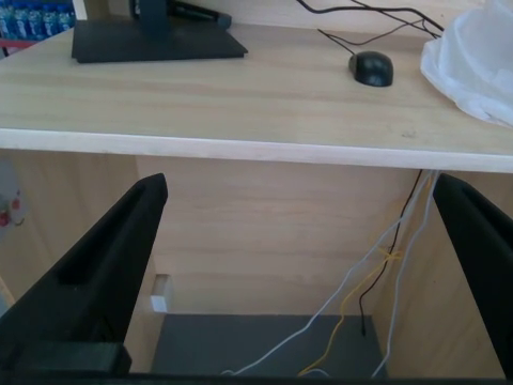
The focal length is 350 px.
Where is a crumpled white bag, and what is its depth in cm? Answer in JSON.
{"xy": [509, 70], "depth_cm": 36.0}
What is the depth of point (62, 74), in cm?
39.8
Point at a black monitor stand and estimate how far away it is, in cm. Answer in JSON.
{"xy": [155, 40], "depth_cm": 49.4}
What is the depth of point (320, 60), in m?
0.520
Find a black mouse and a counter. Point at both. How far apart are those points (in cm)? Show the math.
Black mouse: pixel (371, 70), depth: about 44.7 cm
Counter: pixel (203, 107), depth: about 35.0 cm
Difference across the image: about 21.0 cm
Depth difference = 44.7 - 35.0 = 9.7 cm
Distance = sqrt(difference across the image^2 + depth difference^2) = sqrt(21.0^2 + 9.7^2) = 23.1 cm
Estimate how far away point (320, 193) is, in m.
0.924
